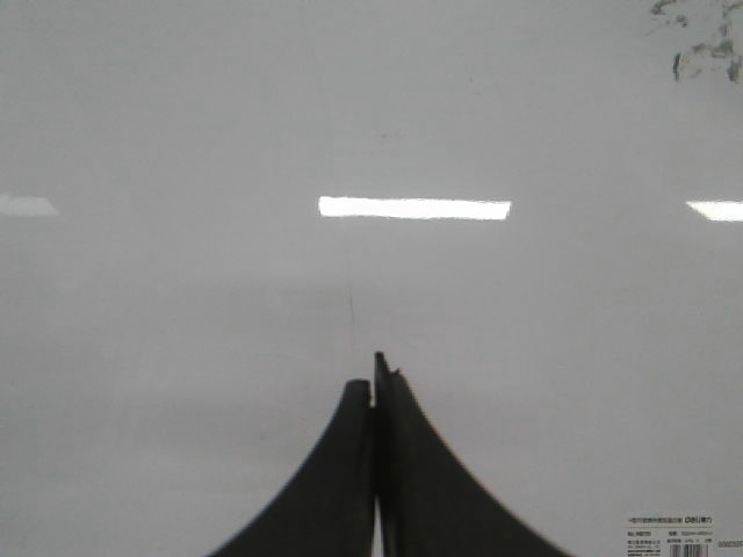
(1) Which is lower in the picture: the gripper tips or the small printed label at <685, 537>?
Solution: the small printed label at <685, 537>
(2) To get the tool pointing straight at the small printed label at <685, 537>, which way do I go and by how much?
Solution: right by 0.156 metres, down by 0.160 metres
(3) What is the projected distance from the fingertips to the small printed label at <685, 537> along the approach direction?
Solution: around 0.127 metres
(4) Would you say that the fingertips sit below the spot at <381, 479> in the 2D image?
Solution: no
